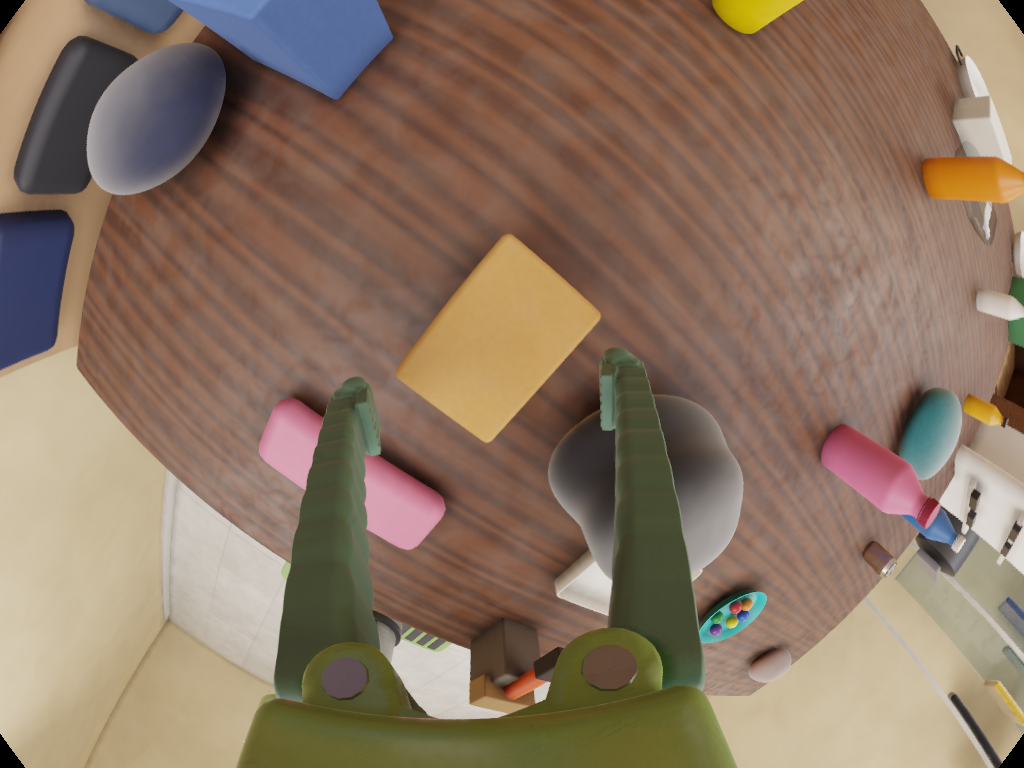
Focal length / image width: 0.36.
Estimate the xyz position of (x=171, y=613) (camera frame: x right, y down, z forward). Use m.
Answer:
(-2.803, 1.890, 1.726)

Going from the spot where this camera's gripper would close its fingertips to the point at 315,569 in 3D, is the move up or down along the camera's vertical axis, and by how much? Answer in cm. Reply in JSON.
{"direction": "down", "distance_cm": 4.2}

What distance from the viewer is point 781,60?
0.837 feet

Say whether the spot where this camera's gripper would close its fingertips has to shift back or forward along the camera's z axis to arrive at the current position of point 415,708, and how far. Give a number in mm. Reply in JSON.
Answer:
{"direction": "back", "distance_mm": 180}

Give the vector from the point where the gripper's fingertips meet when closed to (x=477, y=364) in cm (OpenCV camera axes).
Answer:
(-0.8, -1.8, 2.7)

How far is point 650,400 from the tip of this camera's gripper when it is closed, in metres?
0.108

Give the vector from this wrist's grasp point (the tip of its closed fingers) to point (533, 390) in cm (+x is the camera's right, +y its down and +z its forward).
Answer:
(3.1, 0.0, 3.6)

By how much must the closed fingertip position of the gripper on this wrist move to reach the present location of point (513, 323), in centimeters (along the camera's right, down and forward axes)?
(1.7, -4.6, 1.9)

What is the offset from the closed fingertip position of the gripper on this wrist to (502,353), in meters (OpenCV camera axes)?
(0.009, -0.026, 0.026)

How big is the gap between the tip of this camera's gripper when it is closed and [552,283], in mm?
85

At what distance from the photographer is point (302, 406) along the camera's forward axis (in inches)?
13.59

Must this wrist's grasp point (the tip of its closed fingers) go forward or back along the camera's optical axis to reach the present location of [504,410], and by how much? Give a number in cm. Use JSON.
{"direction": "forward", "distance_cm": 3.9}

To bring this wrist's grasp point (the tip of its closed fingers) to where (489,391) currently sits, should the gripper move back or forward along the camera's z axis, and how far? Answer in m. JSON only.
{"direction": "forward", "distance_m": 0.034}

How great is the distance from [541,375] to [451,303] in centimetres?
8.1

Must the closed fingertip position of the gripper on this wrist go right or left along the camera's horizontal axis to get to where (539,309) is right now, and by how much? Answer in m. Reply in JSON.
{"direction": "right", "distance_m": 0.035}

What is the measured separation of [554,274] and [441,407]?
124 mm

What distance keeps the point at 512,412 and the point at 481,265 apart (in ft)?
0.352

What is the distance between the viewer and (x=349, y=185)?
11.75 inches

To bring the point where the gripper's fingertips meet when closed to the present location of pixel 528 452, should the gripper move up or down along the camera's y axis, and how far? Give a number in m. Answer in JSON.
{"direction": "down", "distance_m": 0.069}

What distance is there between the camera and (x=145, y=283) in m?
0.300
